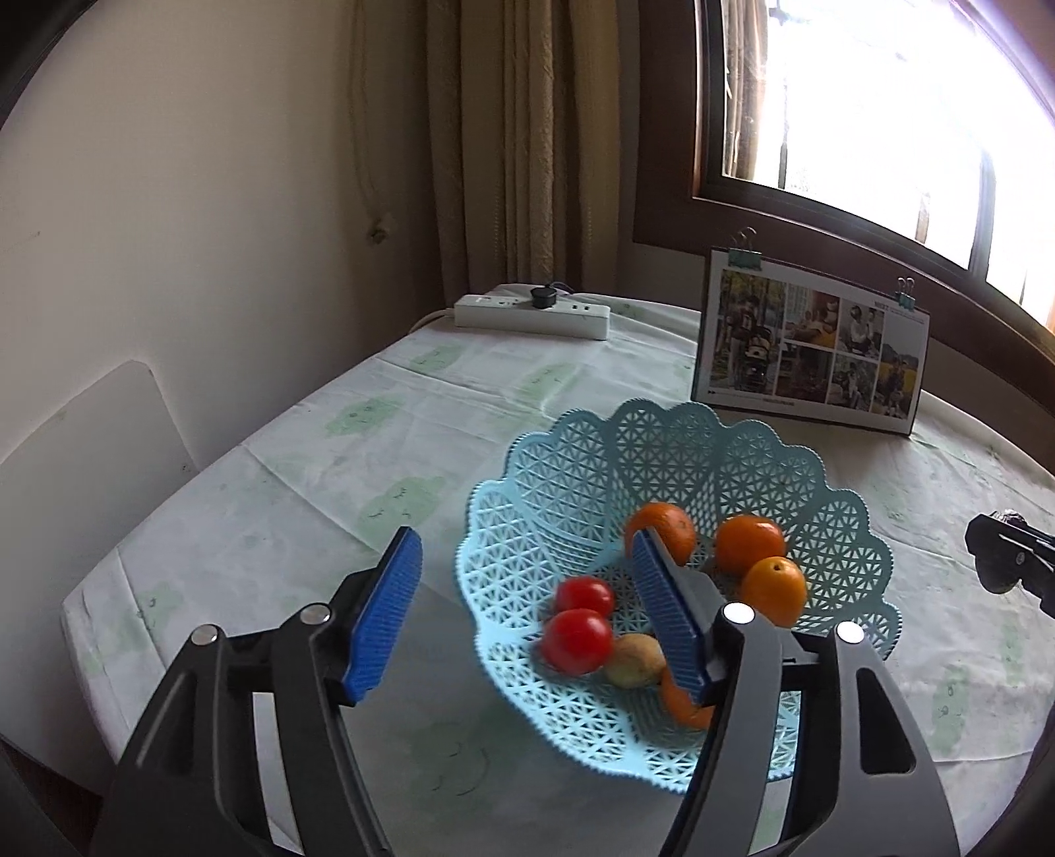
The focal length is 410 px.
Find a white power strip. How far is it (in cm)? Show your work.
Position in the image: (584, 320)
Opposite edges: (455, 305), (609, 320)
Span in pixels = sqrt((609 - 455)**2 + (320 - 305)**2) = 155 px
Actual span ~ 18.6 cm
Depth = focal length * actual span / span in pixels = 410 * 18.6 / 155 = 49.2 cm
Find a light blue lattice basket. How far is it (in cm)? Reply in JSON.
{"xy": [544, 525], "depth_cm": 21.0}
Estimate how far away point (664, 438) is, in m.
0.245
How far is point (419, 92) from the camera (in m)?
0.572
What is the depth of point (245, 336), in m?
0.516
